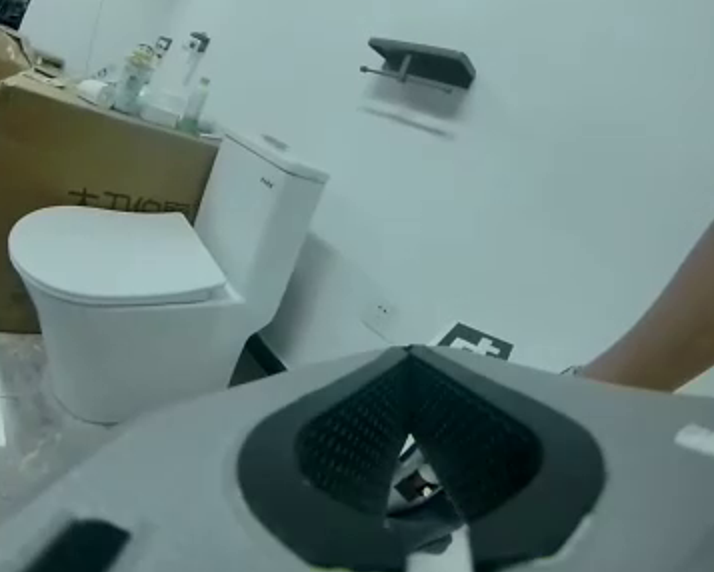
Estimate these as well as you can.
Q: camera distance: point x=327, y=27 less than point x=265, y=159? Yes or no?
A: No
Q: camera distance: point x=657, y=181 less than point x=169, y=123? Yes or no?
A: Yes
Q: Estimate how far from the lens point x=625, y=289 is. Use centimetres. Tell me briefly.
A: I'd estimate 44.7 cm.
